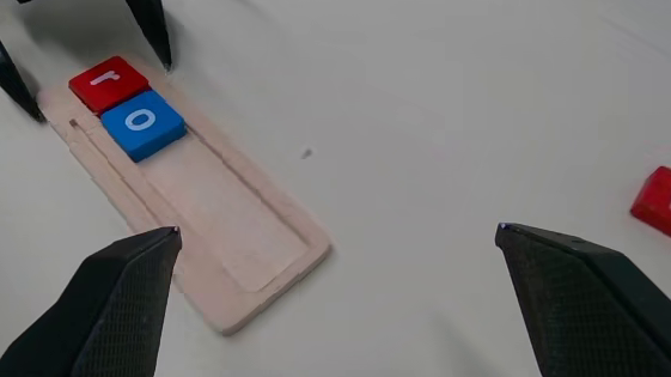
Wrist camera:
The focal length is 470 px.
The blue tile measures 0.031 m across.
